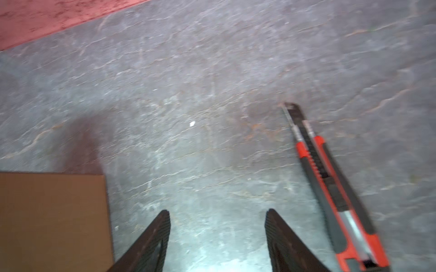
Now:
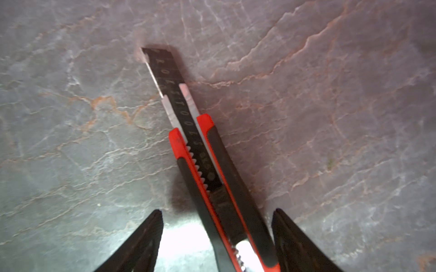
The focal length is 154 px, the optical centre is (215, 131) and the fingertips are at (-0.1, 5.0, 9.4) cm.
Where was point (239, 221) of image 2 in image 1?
[345, 198]
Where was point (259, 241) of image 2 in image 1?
[360, 214]
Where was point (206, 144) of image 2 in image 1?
[320, 151]
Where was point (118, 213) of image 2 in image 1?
[259, 186]
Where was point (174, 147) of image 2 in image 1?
[300, 150]
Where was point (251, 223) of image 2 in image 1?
[354, 202]
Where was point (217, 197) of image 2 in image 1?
[328, 181]
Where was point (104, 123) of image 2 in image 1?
[257, 136]
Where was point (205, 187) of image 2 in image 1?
[319, 175]
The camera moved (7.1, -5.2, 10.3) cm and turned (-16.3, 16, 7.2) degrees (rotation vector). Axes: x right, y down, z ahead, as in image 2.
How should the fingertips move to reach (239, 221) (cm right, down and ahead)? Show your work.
Same point in image 1: (345, 198)
Lens distortion: small
Without the rotation = (345, 198) rotated by (16.3, -16, -7.2) degrees = (282, 133)
Disparity in y = 133 - 221 = -88 px
Pixels from centre = 133 - 131 = 2 px
Depth = (focal length * move down - pixels from centre * move ahead) / disparity = (154 * (-5.2) - 2 * 10.3) / (-88) = (-800.8 - 20.6) / (-88) = -821.4 / (-88) = 9.3 cm
Right of the camera ~ 1.5 cm
Down from the camera ~ 5.1 cm
From the fingertips = (right, down, depth) - fingertips = (1.5, 5.1, 9.3) - (-0.1, 5.0, 9.4) = (1.6, 0.1, -0.1) cm
Between the fingers? yes
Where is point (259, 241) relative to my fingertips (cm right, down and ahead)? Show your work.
Same point in image 1: (360, 214)
Lens distortion: small
Without the rotation = (360, 214) rotated by (16.3, -16, -7.2) degrees = (291, 143)
Disparity in y = 143 - 241 = -98 px
Pixels from centre = 143 - 131 = 12 px
Depth = (focal length * move down - pixels from centre * move ahead) / disparity = (154 * (-5.2) - 12 * 10.3) / (-98) = (-800.8 - 123.6) / (-98) = -924.4 / (-98) = 9.4 cm
Right of the camera ~ 2.7 cm
Down from the camera ~ 6.3 cm
From the fingertips = (right, down, depth) - fingertips = (2.7, 6.3, 9.4) - (-0.1, 5.0, 9.4) = (2.8, 1.3, 0.0) cm
Between the fingers? maybe
